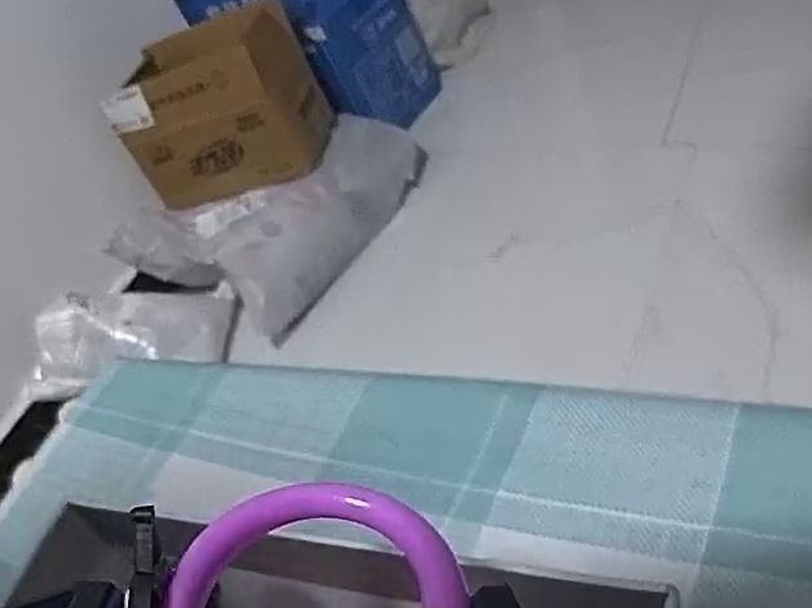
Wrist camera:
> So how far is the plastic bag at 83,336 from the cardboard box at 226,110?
about 37.0 cm
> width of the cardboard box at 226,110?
about 28.9 cm
